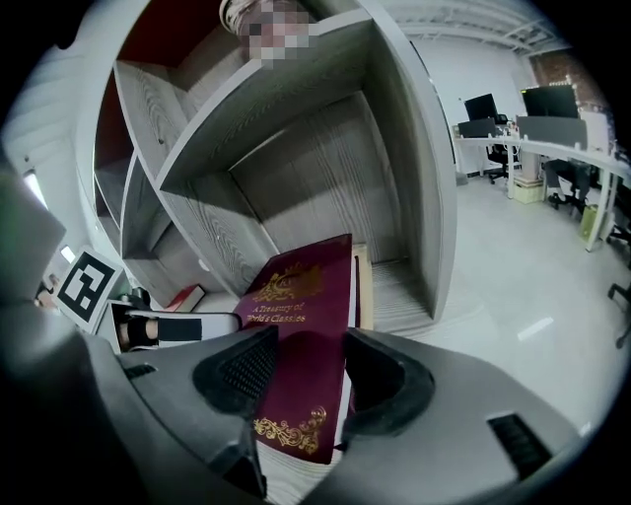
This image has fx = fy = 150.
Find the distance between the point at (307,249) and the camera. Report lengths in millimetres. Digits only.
174
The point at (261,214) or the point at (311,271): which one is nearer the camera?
point at (311,271)
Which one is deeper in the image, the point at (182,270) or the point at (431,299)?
point at (182,270)
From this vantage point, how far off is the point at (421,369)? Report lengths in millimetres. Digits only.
40
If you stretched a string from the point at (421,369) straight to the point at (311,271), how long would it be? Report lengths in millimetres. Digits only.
113
